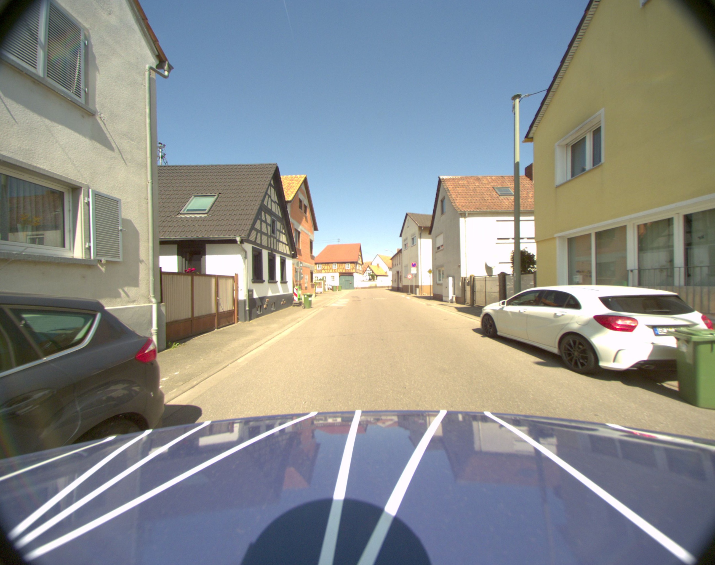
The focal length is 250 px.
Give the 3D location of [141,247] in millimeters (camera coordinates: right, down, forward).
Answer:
(-4584, -799, 5286)

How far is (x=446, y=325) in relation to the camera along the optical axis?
30.6 ft

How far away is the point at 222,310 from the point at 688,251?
1199 centimetres

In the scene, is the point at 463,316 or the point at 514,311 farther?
the point at 463,316

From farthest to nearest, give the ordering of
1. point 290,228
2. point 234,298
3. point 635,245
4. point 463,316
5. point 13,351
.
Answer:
point 290,228
point 463,316
point 234,298
point 635,245
point 13,351

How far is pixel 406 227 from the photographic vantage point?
110ft

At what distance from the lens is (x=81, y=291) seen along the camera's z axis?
4205mm

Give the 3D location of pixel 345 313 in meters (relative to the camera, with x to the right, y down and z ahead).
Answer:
(-0.73, 1.50, 13.35)

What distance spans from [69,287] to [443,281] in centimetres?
1795

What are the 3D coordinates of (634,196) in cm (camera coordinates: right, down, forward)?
(606, -194, 553)

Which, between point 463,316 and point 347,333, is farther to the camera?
point 463,316

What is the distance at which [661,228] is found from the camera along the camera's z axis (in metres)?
5.40

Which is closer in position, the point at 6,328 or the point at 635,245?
the point at 6,328

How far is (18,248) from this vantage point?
3656mm

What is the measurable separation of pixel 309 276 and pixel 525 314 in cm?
1953

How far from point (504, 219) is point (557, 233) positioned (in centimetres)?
907

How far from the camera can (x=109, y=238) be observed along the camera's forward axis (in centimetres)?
458

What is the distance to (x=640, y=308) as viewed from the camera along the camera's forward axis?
382 cm

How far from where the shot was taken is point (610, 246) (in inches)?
258

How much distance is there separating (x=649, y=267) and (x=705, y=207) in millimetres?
1700

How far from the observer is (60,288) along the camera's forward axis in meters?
3.93

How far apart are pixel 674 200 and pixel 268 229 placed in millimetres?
13122

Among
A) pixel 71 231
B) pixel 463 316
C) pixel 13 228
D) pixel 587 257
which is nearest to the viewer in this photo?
pixel 13 228
